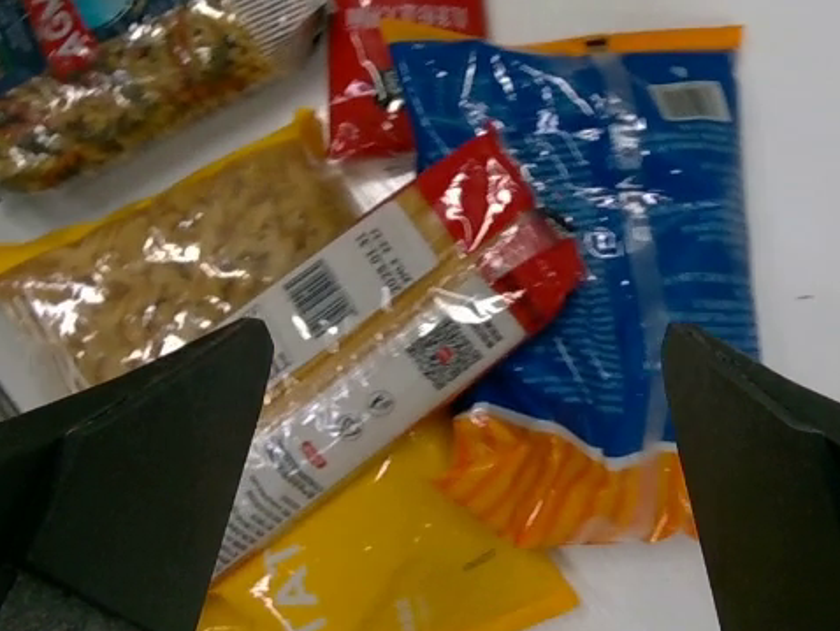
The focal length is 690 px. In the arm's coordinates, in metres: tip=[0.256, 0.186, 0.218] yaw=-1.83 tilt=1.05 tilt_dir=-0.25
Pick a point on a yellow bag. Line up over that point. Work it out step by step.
Yellow bag: at (387, 579)
Going straight down, the gripper lands at: (481, 354)
Gap right in the picture ≈ -0.039 m
Gap up in the picture ≈ -0.092 m
Picture right, in the arm's axes = (cos(yaw), sin(yaw)) = (cos(-1.83), sin(-1.83)) = (-0.256, -0.967)
Picture up, in the arm's axes = (-sin(yaw), cos(yaw)) = (0.967, -0.256)
Move = gap right × picture right + gap up × picture up = -0.039 × (-0.256, -0.967) + (-0.092) × (0.967, -0.256) = (-0.079, 0.061) m
Goal = tip + move = (0.256, 0.186) + (-0.079, 0.061) = (0.177, 0.247) m
Distance to move = √((-0.079)² + 0.061²) = 0.100 m
Already lined up (within 0.02 m)? 0.100 ≥ 0.02, so no
